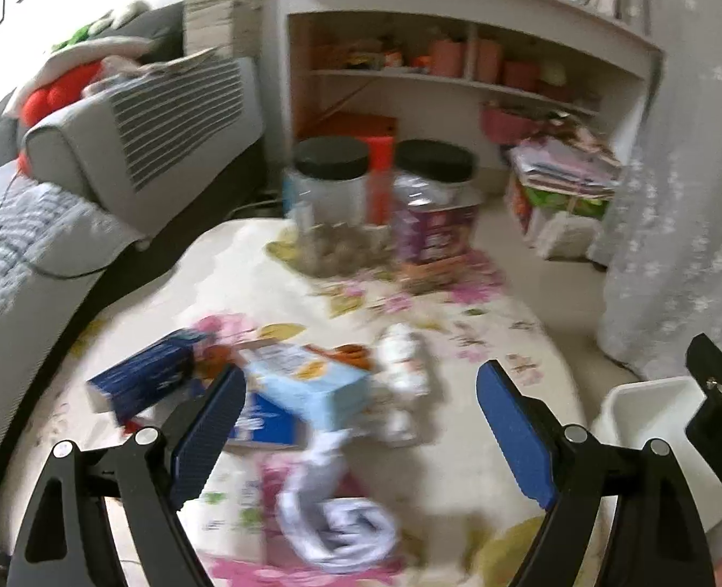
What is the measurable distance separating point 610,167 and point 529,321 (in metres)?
0.72

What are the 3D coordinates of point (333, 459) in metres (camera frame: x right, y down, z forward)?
(-0.017, 0.105, 0.192)

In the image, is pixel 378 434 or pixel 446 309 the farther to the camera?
pixel 446 309

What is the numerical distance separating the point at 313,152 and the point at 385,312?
20.0 centimetres

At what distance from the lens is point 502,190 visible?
1.21 metres

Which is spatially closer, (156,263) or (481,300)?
(481,300)

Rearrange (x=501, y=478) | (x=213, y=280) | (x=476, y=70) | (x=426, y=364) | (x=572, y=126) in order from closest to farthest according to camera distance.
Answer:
(x=501, y=478)
(x=426, y=364)
(x=213, y=280)
(x=572, y=126)
(x=476, y=70)

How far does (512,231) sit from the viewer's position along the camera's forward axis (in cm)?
101.9

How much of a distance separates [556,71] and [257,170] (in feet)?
3.52

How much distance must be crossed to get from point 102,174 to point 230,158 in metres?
0.49

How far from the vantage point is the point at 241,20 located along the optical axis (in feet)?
2.30

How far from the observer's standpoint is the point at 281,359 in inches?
11.38

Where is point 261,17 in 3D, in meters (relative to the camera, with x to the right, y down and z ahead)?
(-0.343, -0.937, 0.800)

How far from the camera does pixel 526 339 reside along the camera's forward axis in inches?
13.97

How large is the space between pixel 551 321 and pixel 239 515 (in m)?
0.78

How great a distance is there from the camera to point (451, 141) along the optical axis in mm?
1124

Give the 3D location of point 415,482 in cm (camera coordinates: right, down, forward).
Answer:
(4.5, 15.8, 24.3)

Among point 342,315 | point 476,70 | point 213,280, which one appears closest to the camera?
point 342,315

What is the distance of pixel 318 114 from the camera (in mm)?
994

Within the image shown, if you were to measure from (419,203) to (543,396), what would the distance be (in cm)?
24.5

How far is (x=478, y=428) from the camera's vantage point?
27.7 cm

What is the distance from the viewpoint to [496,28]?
764 millimetres

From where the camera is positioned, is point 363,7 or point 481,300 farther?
point 363,7
